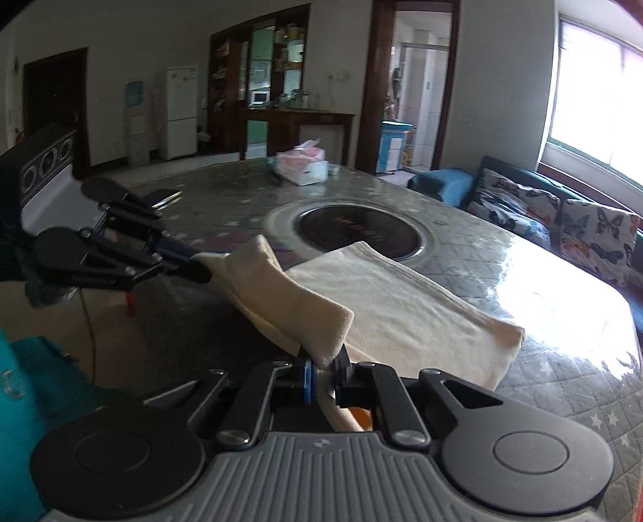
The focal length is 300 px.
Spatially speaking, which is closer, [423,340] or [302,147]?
[423,340]

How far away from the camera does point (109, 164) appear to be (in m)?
3.523

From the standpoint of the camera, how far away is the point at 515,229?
4.863ft

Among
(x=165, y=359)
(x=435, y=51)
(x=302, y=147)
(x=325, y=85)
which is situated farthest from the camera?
(x=435, y=51)

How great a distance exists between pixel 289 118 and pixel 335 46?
104.2cm

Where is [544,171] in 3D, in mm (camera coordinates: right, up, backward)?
(1738, 852, -1732)

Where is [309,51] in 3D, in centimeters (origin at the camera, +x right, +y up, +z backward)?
(-13.1, 243.0, -247.9)

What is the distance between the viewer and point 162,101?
3250 millimetres

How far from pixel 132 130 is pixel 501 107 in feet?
15.192

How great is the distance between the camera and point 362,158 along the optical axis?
8.861ft

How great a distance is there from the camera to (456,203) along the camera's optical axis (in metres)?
1.673

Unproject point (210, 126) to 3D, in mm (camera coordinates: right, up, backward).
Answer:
(-1787, 2472, -4109)

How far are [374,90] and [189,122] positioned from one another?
2.756m

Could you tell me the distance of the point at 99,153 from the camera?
3.330 m

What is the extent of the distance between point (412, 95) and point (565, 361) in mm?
4625

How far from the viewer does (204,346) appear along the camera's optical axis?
275 millimetres

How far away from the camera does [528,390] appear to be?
9.82 inches

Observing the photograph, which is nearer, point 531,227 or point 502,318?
point 502,318

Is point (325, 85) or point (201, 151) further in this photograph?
point (201, 151)

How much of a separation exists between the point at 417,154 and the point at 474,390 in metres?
4.860

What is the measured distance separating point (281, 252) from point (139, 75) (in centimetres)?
488.0

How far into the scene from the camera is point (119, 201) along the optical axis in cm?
21.4

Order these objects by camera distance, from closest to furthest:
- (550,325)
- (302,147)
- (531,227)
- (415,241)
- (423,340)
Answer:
(423,340), (550,325), (415,241), (302,147), (531,227)
